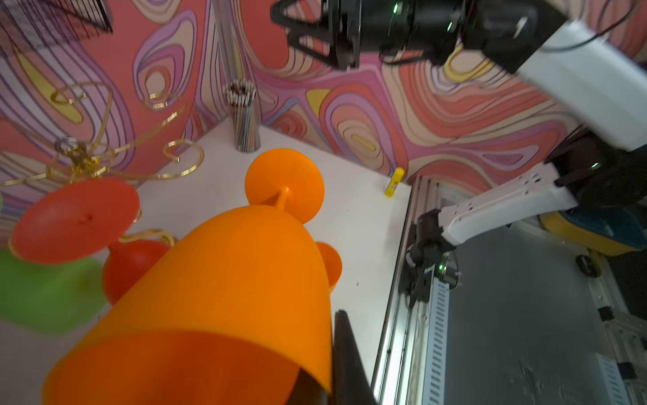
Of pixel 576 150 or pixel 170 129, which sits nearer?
pixel 576 150

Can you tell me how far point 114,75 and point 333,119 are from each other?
1.884ft

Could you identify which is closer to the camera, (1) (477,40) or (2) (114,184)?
(2) (114,184)

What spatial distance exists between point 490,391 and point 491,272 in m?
0.258

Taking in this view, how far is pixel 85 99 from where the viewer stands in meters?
0.482

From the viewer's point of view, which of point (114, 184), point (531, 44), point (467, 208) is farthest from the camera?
point (467, 208)

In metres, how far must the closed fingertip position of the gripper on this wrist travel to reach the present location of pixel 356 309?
0.445

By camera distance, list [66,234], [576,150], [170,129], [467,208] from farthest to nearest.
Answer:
[170,129], [467,208], [576,150], [66,234]

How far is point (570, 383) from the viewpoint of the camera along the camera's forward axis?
1.515ft

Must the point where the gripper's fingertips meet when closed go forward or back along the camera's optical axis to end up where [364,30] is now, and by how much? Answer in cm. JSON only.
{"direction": "forward", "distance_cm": 15.5}

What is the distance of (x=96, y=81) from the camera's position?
19.23 inches

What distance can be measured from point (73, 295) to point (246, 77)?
0.760 metres

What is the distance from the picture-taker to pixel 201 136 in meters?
0.784

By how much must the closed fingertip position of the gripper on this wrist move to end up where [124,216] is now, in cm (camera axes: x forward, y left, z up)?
(8.9, 16.2, 3.8)

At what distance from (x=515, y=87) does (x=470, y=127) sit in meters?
0.120

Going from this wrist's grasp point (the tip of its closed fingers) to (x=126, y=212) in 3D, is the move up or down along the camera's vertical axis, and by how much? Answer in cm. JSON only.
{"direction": "up", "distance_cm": 4.1}

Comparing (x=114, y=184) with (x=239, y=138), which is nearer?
(x=114, y=184)

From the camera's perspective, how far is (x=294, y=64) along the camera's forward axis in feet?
2.318

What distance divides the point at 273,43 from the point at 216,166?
39.3 centimetres

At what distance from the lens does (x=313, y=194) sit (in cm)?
18.0

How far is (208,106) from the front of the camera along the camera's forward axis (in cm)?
78.7

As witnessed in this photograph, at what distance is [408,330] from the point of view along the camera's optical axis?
486mm

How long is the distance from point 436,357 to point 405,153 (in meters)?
0.530

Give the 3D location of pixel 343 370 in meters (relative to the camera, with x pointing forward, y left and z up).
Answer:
(0.065, -0.005, -0.046)

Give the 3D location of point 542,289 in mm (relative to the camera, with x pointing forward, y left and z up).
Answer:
(583, -560, -217)

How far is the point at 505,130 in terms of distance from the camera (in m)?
0.591

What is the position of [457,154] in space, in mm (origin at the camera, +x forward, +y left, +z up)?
(681, -399, 126)
